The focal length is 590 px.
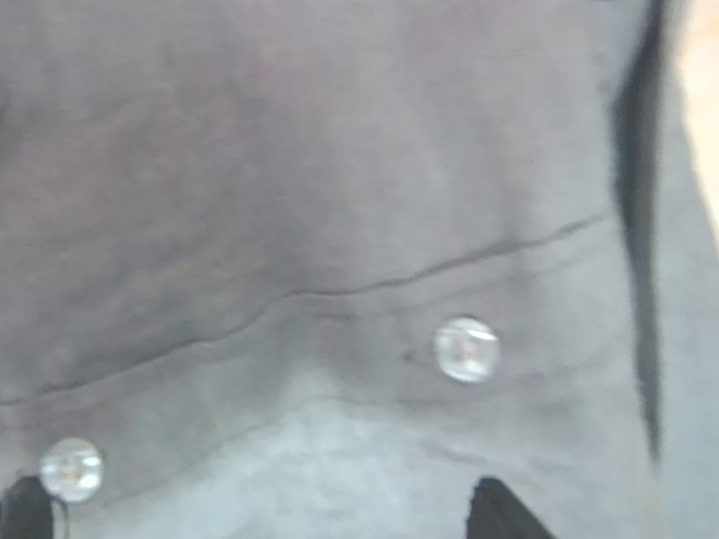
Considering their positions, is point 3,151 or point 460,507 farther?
point 460,507

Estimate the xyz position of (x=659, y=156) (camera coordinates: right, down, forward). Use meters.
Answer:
(0.075, -0.029, 0.165)

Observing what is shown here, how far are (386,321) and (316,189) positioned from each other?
34 millimetres

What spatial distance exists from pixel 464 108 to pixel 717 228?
9.4cm

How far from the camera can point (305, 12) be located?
0.374 feet

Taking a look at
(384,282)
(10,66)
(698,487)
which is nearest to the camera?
(10,66)

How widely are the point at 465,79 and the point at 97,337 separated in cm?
9.6

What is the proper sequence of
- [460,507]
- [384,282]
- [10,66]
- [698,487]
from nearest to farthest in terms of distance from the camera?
[10,66], [384,282], [460,507], [698,487]

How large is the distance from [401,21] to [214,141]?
0.04 m

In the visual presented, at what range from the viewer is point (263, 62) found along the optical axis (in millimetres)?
115

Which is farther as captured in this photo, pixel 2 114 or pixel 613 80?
pixel 613 80

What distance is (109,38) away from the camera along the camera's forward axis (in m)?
0.11

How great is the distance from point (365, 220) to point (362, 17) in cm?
4.1

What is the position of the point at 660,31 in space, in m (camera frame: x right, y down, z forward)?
(0.071, -0.055, 0.151)

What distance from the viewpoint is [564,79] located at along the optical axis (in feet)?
0.44

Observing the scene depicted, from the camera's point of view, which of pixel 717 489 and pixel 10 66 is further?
pixel 717 489

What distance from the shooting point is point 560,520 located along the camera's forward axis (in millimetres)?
167

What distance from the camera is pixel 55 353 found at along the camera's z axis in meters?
0.12

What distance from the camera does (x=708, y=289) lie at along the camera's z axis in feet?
0.61

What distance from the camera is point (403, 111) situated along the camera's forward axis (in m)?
0.12

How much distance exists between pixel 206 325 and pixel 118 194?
3.5 cm

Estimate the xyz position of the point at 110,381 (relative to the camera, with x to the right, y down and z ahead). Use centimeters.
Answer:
(-5.8, 2.4, 13.2)

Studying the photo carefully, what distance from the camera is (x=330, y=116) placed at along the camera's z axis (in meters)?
0.12
